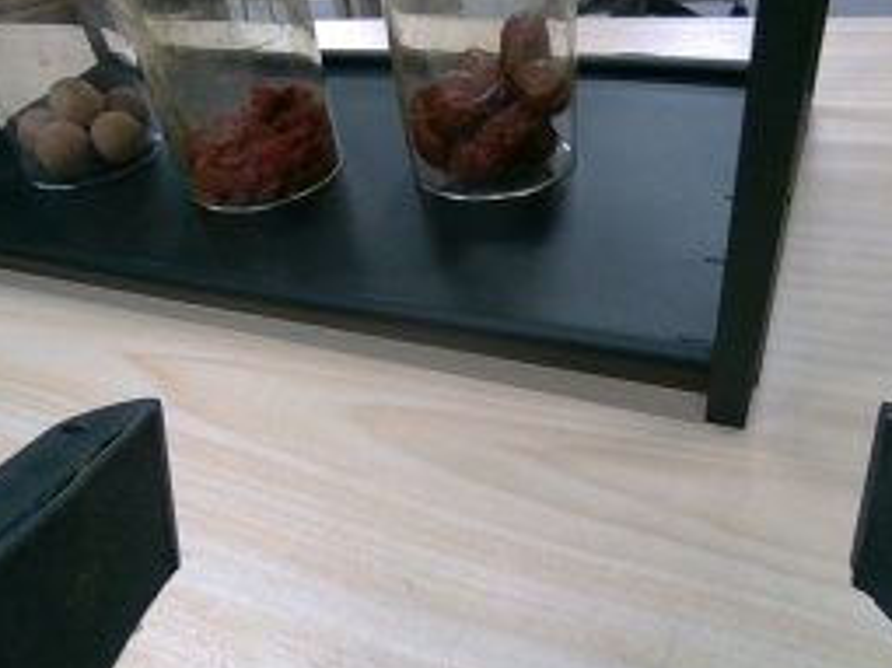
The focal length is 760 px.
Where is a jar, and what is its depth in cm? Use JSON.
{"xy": [484, 12], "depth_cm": 23.4}
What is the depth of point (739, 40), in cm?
39.2
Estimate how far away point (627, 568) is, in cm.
16.6
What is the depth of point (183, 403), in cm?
22.7
